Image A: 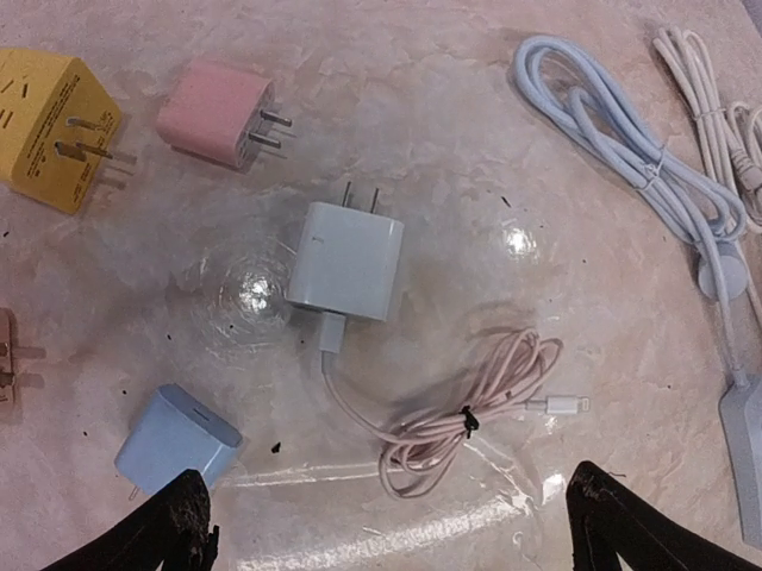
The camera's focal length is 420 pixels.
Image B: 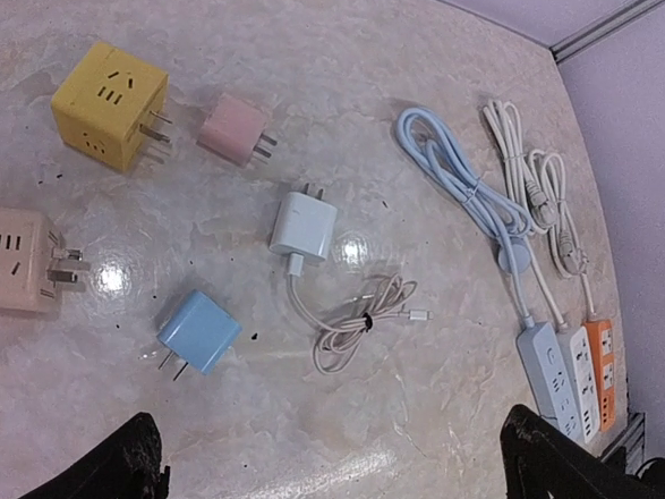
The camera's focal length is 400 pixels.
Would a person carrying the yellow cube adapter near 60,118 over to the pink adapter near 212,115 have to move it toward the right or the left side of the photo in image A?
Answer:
right
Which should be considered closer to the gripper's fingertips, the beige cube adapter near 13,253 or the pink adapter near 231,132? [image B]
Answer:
the beige cube adapter
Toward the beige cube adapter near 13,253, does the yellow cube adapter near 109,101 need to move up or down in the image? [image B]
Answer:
down
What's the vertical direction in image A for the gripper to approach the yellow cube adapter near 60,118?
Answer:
up
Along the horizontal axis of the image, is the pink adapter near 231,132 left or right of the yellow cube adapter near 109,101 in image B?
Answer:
right
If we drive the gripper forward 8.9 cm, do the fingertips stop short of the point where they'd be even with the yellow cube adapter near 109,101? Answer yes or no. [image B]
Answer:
yes
